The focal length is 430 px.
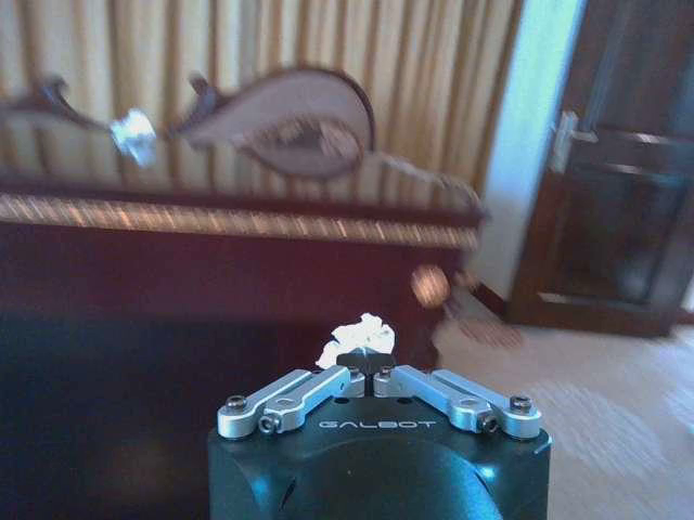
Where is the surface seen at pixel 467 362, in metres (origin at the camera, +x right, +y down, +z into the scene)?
(0.520, 0.413, 1.751)

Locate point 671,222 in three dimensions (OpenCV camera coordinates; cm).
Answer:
(151.4, -18.4, 193.2)

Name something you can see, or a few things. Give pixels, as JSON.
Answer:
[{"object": "white crumpled scrap", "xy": [356, 337]}]

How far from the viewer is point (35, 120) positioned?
5.553 ft

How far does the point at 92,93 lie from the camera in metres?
2.23

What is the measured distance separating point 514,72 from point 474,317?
1.29m

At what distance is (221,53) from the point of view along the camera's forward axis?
2.26m

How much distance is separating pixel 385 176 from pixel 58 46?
2326 millimetres

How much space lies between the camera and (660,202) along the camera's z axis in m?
1.90

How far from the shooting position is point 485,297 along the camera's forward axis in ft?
7.63

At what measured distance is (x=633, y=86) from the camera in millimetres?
1742

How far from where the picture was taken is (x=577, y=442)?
1.36 m

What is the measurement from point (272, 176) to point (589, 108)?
1754 millimetres

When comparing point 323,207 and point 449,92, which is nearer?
point 323,207

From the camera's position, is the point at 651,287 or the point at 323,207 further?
the point at 651,287

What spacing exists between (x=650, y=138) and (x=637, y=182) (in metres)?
0.19

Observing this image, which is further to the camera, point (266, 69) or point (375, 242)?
point (266, 69)

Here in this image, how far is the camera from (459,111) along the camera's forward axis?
2.67m
